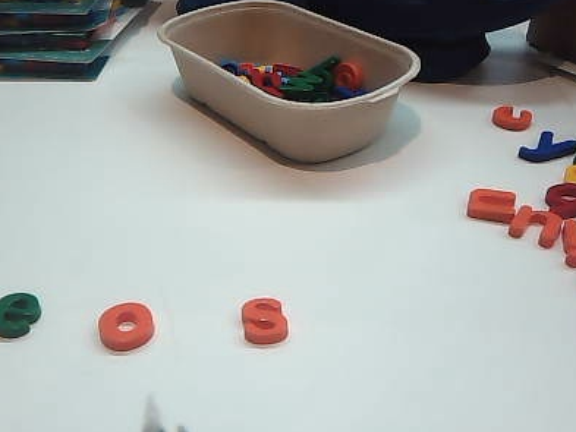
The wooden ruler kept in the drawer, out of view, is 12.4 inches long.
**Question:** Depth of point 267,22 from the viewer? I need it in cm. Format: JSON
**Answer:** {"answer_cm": 50.6}

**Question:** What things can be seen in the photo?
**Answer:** There are colorful letter pieces, a beige container holding more pieces, a dark object behind it, and a stack of colorful flat items on a white surface.

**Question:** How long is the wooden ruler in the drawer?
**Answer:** The wooden ruler is 12.4 inches long.

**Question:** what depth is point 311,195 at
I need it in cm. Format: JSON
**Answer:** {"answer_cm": 38.0}

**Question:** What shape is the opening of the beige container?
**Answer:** It is a rectangle with rounded corners.

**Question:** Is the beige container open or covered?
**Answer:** It is open, with no lid on it.

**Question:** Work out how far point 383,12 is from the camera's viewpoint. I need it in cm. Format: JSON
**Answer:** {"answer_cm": 47.5}

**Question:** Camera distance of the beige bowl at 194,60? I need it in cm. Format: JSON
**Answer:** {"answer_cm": 42.6}

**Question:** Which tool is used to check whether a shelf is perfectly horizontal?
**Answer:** A spirit level

